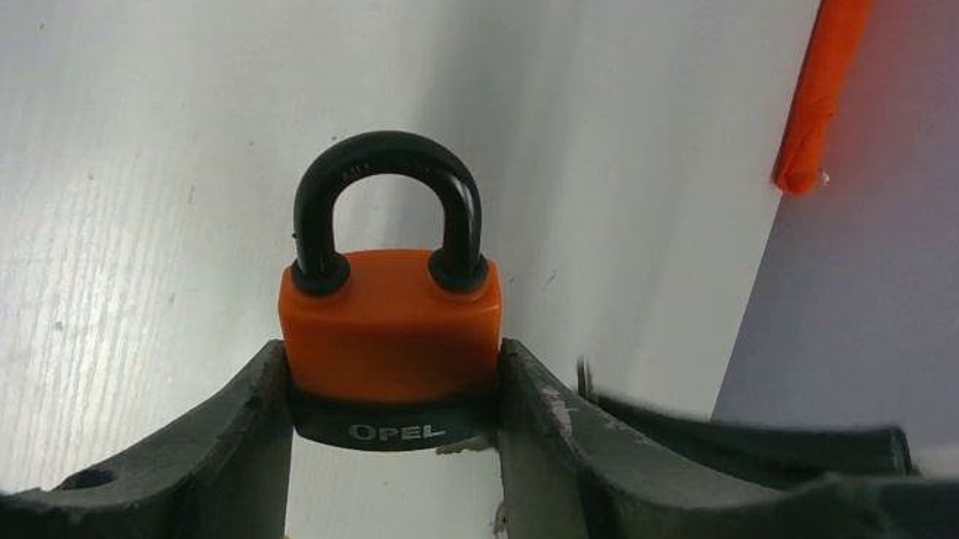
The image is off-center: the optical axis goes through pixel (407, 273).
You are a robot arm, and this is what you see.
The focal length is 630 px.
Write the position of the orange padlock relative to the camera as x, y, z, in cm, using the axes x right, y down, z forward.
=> (-0.3, 0.7, 12.1)
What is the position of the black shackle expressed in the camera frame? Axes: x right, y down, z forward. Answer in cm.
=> (-0.4, -2.0, 10.5)
